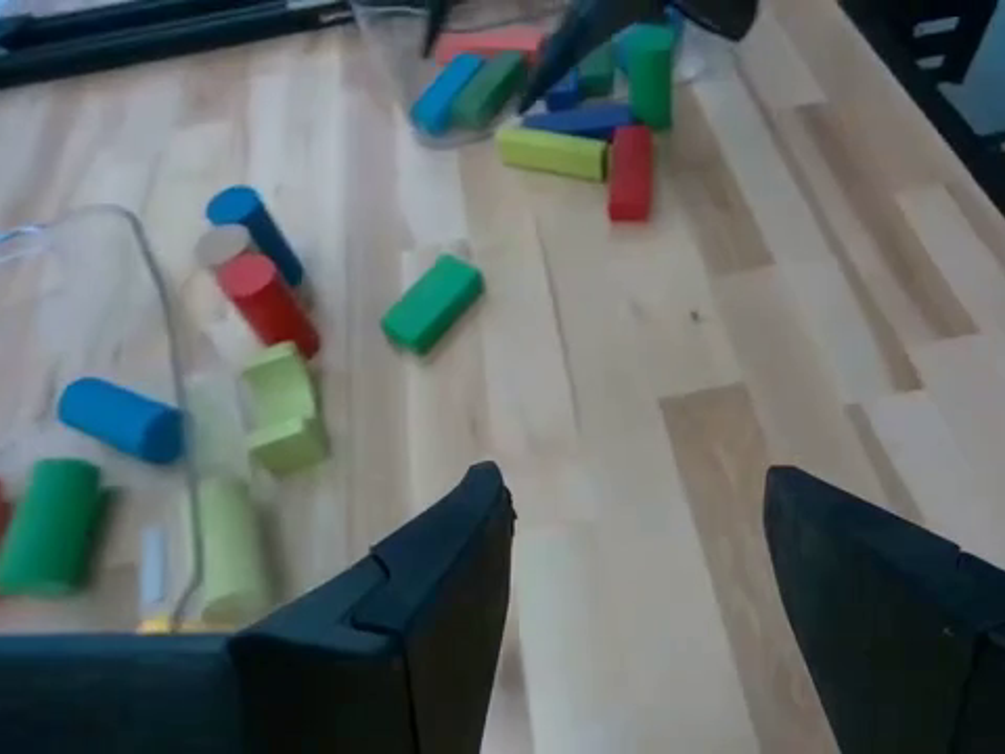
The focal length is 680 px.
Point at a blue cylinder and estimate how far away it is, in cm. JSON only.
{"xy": [116, 415], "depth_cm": 34.2}
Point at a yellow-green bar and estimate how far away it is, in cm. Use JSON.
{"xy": [539, 149], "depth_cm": 44.3}
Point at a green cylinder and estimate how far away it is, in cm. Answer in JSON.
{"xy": [237, 593], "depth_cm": 29.0}
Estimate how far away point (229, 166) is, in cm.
49.5
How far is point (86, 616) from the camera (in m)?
0.318
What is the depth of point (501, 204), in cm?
44.6
